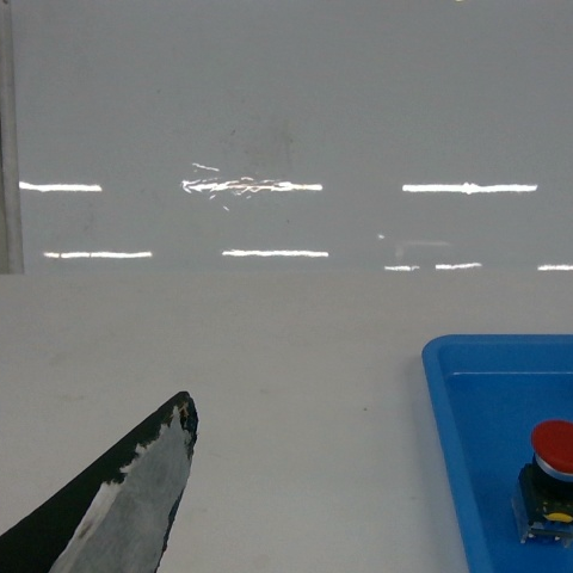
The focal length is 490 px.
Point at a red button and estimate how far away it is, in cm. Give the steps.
Pixel: (561, 442)
Endpoints: (566, 421), (566, 473)
Apparent size = 473 - 421 = 52 px
Physical size ~ 3.1 cm
Distance from the camera = focal length * physical size / apparent size = 490 * 3.1 / 52 = 29.2 cm
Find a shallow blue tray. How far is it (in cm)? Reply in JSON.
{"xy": [494, 384], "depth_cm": 42.9}
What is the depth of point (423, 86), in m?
0.620
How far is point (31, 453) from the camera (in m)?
0.369
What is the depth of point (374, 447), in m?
0.372
